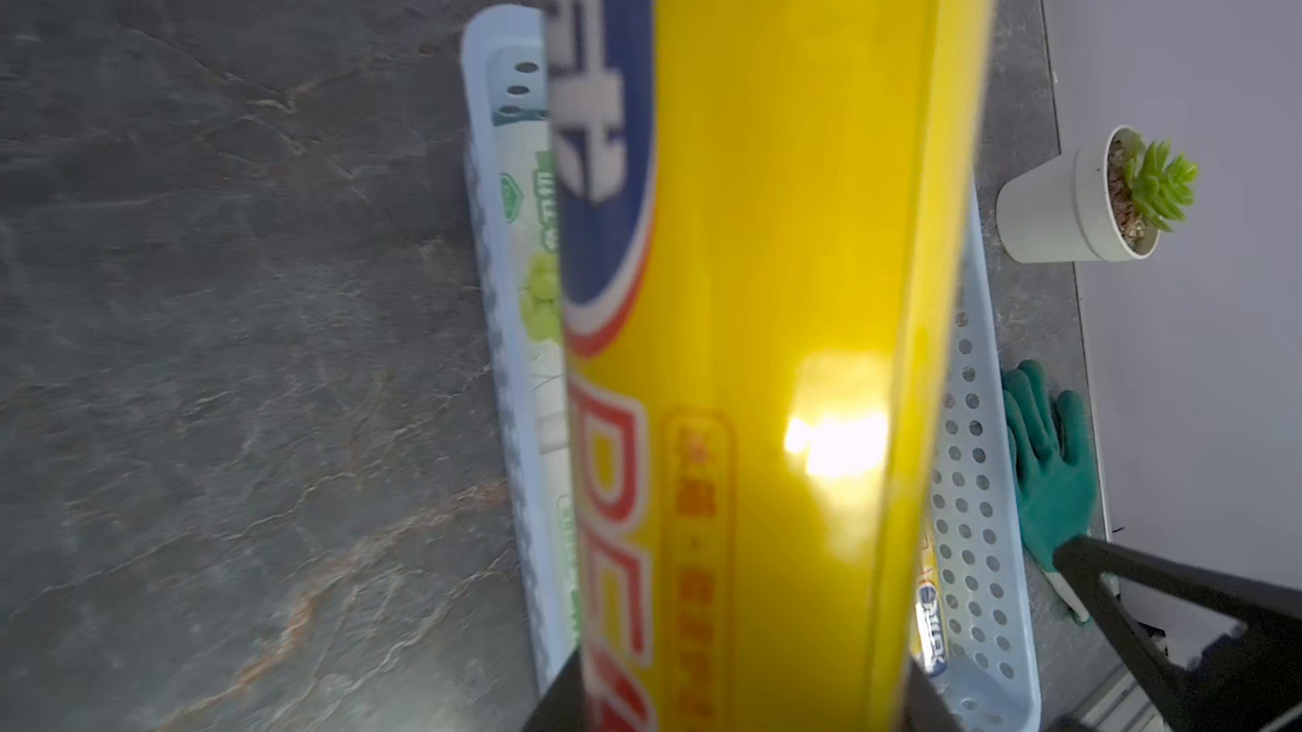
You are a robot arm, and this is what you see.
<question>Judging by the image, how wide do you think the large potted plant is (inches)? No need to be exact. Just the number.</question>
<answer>3</answer>
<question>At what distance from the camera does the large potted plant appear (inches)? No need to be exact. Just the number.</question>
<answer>15</answer>
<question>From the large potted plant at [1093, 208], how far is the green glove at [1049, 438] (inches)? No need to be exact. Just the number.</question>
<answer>7</answer>
